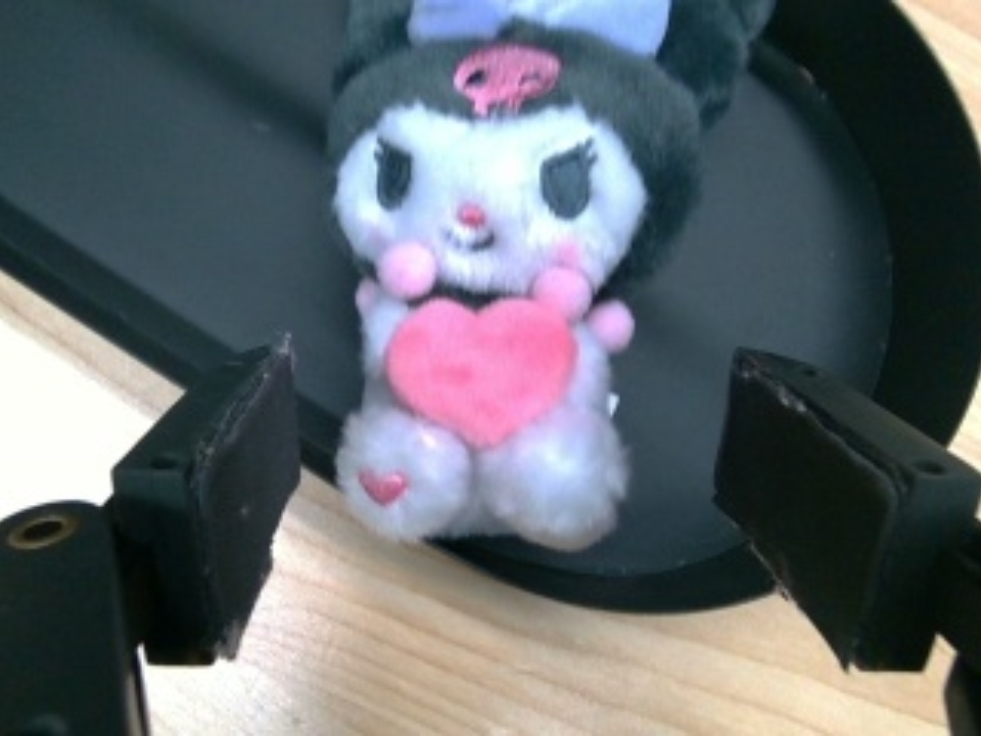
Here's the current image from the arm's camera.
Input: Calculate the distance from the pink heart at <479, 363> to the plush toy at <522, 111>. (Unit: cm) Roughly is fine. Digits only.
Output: 4
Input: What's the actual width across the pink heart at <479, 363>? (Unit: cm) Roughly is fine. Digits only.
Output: 3
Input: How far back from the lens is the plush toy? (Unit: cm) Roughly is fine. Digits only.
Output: 11
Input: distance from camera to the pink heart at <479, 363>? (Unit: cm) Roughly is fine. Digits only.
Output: 11
